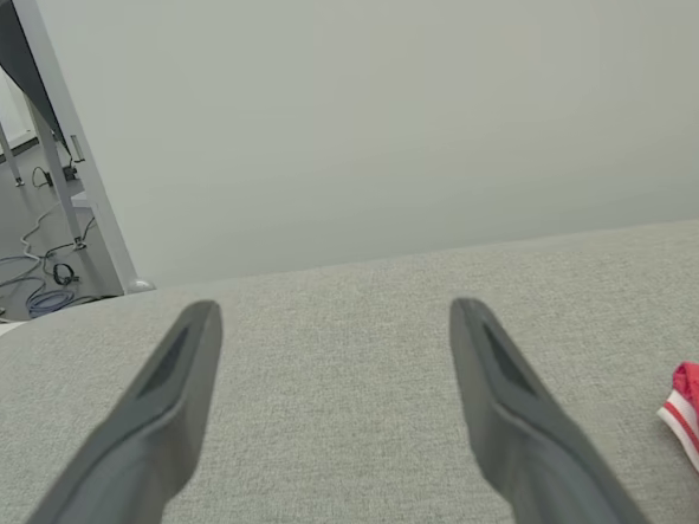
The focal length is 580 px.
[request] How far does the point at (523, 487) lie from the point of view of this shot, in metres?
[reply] about 0.078 m
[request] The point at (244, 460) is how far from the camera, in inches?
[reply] about 11.9 in
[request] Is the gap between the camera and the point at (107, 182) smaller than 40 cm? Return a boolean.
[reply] false
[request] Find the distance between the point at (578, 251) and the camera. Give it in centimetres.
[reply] about 45.8 cm
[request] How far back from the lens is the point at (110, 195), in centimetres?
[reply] about 77.0 cm
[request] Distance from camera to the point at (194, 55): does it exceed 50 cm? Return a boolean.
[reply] true
